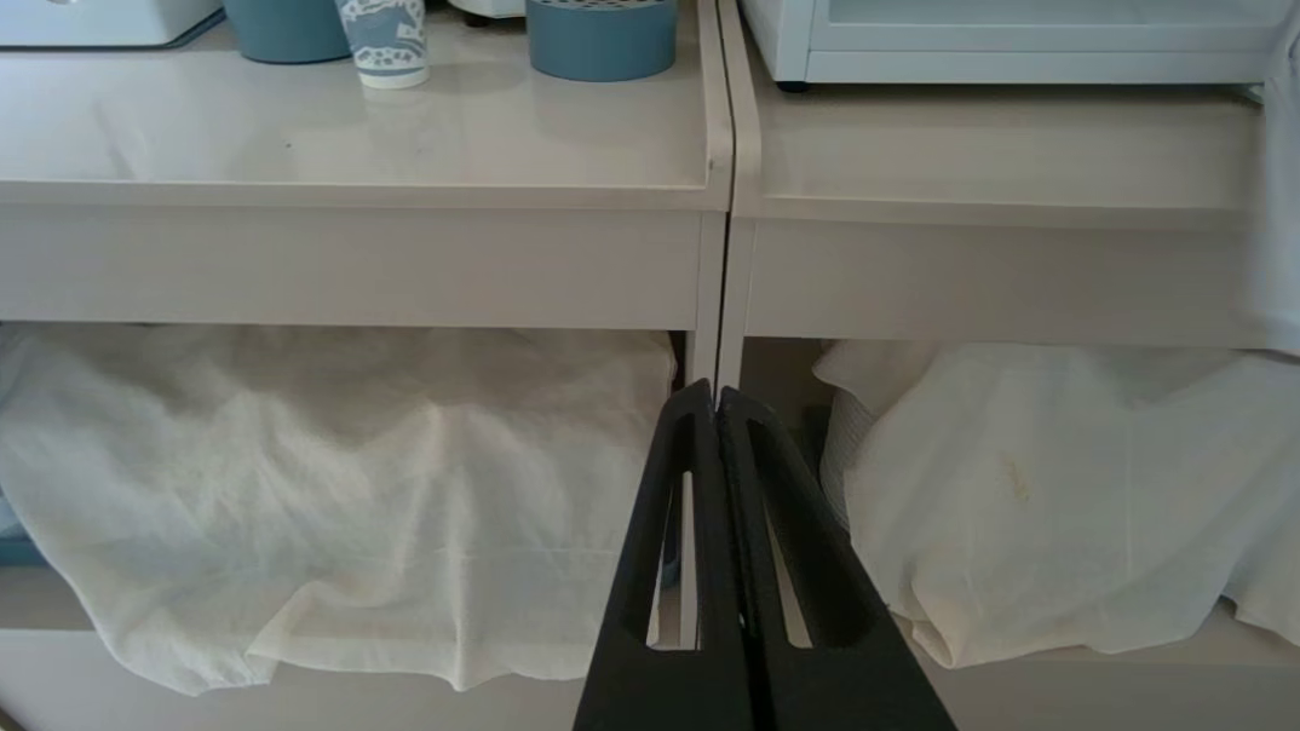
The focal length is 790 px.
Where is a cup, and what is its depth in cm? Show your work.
Location: (385, 44)
Edges: (349, 46), (426, 41)
Apparent size = sqrt((426 - 349)^2 + (46 - 41)^2) = 77 px
Physical size ≈ 5.4 cm
Depth = focal length * physical size / apparent size = 790 * 5.4 / 77 = 55.4 cm
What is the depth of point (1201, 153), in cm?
50.4
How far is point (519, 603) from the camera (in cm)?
78.5
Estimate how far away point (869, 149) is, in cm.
50.0
